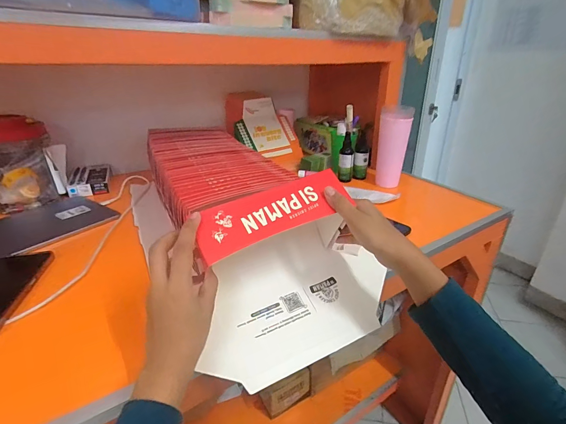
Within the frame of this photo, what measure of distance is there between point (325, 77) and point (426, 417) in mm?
1134

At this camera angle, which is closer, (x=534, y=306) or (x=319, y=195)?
(x=319, y=195)

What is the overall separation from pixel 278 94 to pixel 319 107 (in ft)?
0.455

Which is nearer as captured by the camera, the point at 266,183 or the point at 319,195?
the point at 319,195

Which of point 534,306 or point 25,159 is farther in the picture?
point 534,306

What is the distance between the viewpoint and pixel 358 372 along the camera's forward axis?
39.96 inches

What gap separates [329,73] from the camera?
3.130 feet

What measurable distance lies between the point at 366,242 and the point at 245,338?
0.173 metres

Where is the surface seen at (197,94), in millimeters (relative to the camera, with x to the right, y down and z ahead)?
(-244, -343, 942)

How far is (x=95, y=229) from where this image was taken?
1.941ft

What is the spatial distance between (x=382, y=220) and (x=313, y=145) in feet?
2.283

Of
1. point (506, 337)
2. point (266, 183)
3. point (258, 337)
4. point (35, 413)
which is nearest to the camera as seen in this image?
point (506, 337)

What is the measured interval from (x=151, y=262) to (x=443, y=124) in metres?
1.858

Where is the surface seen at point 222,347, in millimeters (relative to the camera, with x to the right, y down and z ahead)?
(-65, 148, 353)

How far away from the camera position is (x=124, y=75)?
2.806 ft

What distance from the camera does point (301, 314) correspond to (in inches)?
15.18

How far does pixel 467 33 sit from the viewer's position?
5.259 feet

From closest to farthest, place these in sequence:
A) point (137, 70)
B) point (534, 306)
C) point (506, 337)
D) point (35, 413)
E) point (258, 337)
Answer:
point (506, 337), point (258, 337), point (35, 413), point (137, 70), point (534, 306)

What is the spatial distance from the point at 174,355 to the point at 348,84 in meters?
0.846

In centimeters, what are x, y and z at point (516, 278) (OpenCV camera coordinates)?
(130.2, 37.1, 167.3)

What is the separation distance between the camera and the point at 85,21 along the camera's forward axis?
476 millimetres

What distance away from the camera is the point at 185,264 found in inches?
11.73

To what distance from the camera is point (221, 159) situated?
1.915ft
